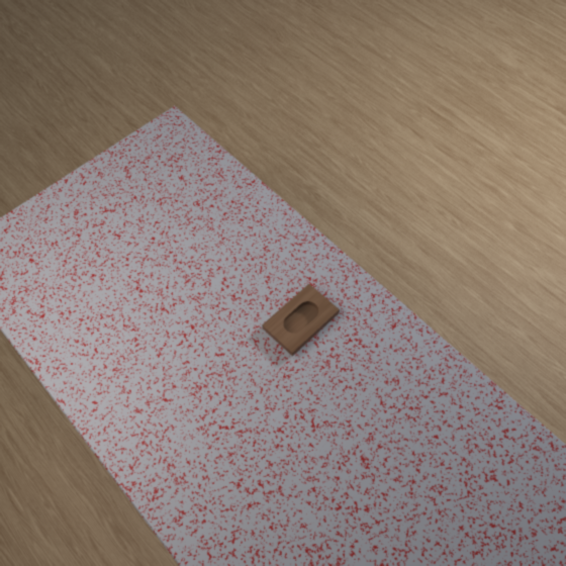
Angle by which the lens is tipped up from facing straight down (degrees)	30
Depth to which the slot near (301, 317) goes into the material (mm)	13
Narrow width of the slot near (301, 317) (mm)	37
